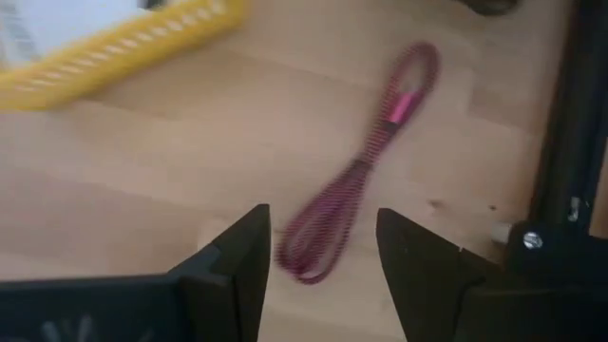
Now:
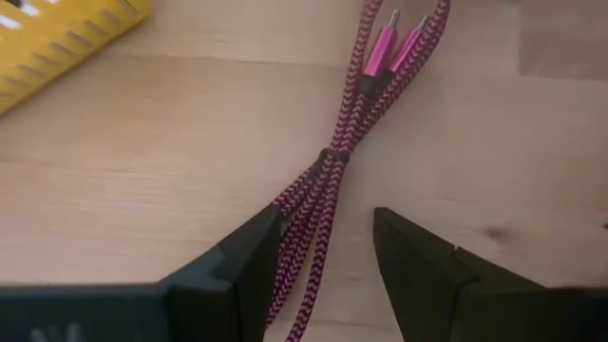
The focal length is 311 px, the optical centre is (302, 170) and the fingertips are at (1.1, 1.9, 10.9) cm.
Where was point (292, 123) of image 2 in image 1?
[332, 119]
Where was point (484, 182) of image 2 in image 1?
[434, 174]
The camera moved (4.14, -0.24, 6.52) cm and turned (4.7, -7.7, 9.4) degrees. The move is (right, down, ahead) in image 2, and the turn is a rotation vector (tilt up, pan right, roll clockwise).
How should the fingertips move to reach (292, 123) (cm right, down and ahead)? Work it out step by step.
Match in image 1: (332, 119)
Lens distortion: small
With the camera's turn undone = (332, 119) rotated by (-4.7, 7.7, -9.4) degrees = (367, 136)
Disparity in x = 367 - 292 = 75 px
Pixels from centre = 367 - 302 = 65 px
Depth = (focal length * move right - pixels from centre * move ahead) / disparity = (311 * 4.14 - 65 * 6.52) / 75 = (1287.54 - 423.8) / 75 = 863.74 / 75 = 11.5 cm
Right of the camera = (x - centre x) * depth / focal length = (292 - 302) * 11.5 / 311 = -0.4 cm
Down from the camera = (y - centre y) * depth / focal length = (123 - 170) * 11.5 / 311 = -1.7 cm
Offset = (right, down, depth) - fingertips = (-0.4, -1.7, 11.5) - (1.1, 1.9, 10.9) = (-1.5, -3.6, 0.6) cm
Between the fingers? no
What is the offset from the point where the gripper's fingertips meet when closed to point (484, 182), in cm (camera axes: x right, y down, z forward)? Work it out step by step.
Match in image 1: (434, 174)
Lens distortion: small
With the camera's turn undone = (434, 174) rotated by (-4.7, 7.7, -9.4) degrees = (488, 174)
Disparity in y = 174 - 182 = -8 px, too small to triangulate
Depth: about 10.5 cm
Right of the camera = (x - centre x) * depth / focal length = (484 - 302) * 10.5 / 311 = 6.1 cm
Down from the camera = (y - centre y) * depth / focal length = (182 - 170) * 10.5 / 311 = 0.4 cm
Offset = (right, down, depth) - fingertips = (6.1, 0.4, 10.5) - (1.1, 1.9, 10.9) = (5.0, -1.5, -0.4) cm
Between the fingers? no
